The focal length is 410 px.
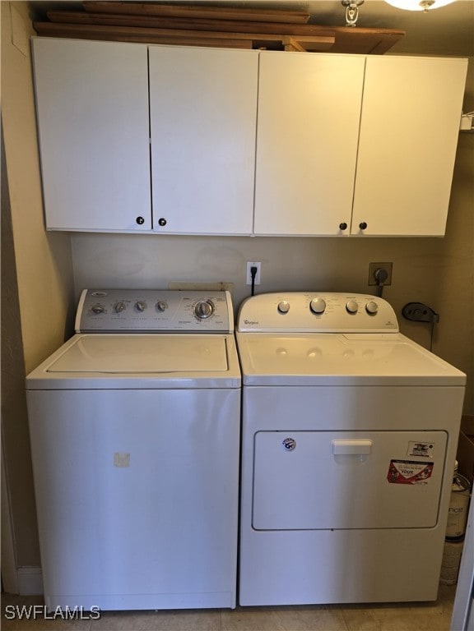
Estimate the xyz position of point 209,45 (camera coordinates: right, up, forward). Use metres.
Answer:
(-0.10, 1.03, 1.55)

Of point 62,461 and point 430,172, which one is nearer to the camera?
point 62,461

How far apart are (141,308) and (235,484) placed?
0.84 meters

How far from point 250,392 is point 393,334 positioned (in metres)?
0.85

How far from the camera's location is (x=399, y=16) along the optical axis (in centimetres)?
156

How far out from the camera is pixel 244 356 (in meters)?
1.53

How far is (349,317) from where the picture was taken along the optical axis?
1862mm

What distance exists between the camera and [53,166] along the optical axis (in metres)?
1.53

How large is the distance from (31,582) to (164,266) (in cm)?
142

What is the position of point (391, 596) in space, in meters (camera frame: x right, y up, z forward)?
(0.60, -1.09, 1.58)

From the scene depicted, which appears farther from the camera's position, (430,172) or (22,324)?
(430,172)

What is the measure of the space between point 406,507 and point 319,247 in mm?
1169

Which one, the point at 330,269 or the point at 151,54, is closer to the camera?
the point at 151,54

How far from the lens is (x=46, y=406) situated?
1.33m

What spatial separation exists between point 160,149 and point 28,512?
4.86ft

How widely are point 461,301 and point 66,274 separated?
195 cm

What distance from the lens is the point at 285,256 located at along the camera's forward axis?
1.99m

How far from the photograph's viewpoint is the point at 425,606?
1612 mm

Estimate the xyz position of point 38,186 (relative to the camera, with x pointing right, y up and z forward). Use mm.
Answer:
(-745, 486, 1528)

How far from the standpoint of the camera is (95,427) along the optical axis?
4.42 ft

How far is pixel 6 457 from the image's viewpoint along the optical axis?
1510mm
